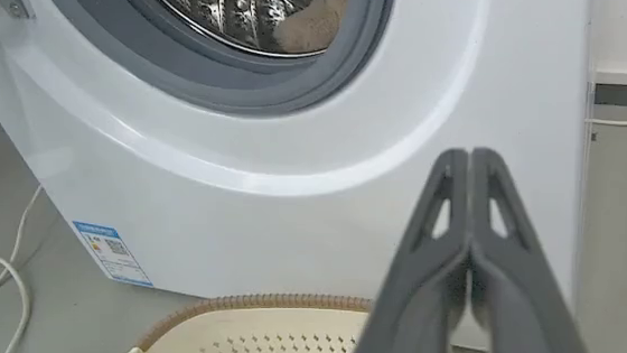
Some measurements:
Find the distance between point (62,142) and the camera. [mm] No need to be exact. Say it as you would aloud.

Six hundred sixty-four millimetres

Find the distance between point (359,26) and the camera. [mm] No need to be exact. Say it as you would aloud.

Four hundred twenty-one millimetres

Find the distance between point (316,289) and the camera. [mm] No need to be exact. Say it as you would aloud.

Six hundred thirty-five millimetres

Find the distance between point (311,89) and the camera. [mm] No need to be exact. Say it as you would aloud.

Four hundred eighty-three millimetres

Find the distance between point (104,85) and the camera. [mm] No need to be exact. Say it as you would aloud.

Six hundred five millimetres

